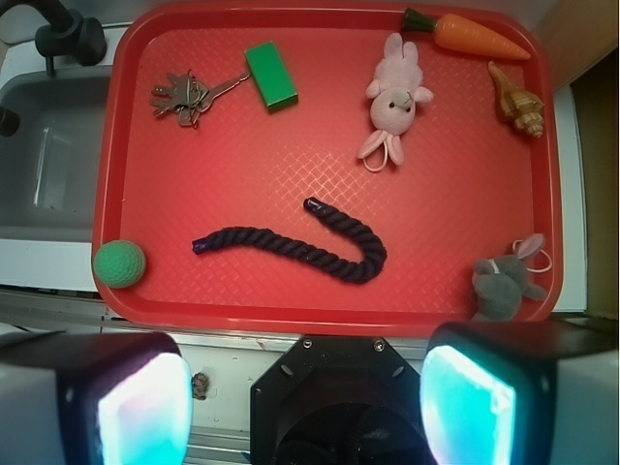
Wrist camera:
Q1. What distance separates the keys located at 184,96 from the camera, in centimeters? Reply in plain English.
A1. In camera coordinates, the keys located at 184,96 has a depth of 29 centimeters.

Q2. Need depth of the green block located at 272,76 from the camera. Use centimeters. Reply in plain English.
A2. The camera is separated from the green block located at 272,76 by 28 centimeters.

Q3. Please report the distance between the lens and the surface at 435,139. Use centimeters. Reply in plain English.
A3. The z-distance from the camera to the surface at 435,139 is 29 centimeters.

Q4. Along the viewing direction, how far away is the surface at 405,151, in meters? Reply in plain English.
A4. The distance from the camera to the surface at 405,151 is 0.29 meters.

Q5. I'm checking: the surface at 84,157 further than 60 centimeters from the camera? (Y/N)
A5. N

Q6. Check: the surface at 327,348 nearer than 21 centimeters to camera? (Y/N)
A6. N

